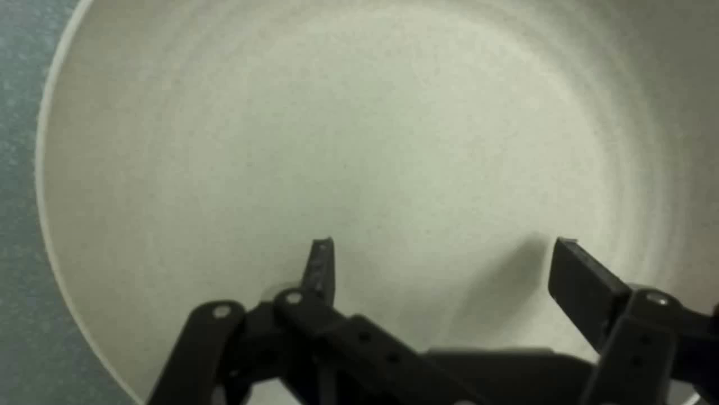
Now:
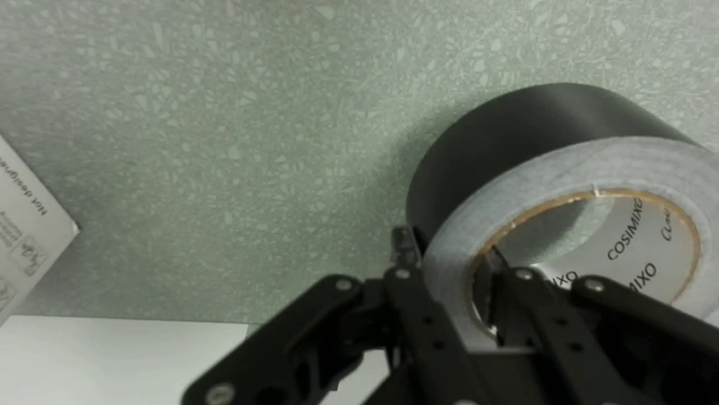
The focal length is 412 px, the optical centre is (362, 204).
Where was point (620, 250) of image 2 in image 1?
out of view
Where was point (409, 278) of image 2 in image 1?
on the gripper
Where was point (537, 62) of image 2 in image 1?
out of view
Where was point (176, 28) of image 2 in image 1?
out of view
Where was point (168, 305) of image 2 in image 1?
out of view
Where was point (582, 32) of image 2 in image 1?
out of view
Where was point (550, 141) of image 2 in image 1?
out of view
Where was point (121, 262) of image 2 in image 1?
out of view
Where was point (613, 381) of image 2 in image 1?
on the gripper
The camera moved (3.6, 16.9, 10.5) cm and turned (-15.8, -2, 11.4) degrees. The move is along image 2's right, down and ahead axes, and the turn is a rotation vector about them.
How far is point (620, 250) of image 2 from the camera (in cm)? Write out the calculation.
Same point in image 1: out of view, so can't triangulate
Estimated depth: about 18.8 cm
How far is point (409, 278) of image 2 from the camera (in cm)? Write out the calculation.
Same point in image 1: it moves with the camera, so can't triangulate
Estimated depth: about 12.6 cm
